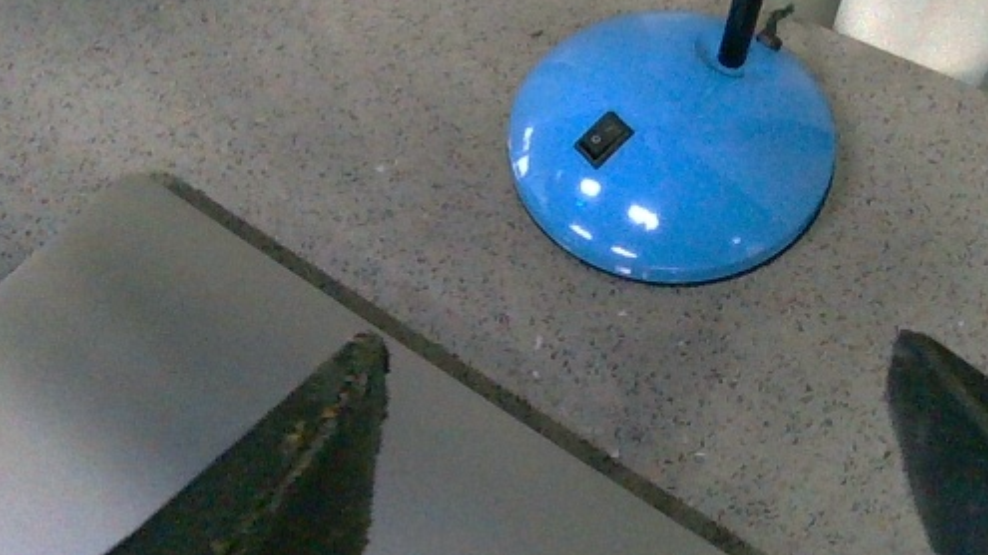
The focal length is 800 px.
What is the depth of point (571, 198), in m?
0.314
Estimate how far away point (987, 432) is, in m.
0.080
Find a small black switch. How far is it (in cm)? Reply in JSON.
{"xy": [605, 138], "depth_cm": 31.2}
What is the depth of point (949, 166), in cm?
33.6
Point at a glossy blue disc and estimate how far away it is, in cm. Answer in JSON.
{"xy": [721, 174], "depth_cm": 31.4}
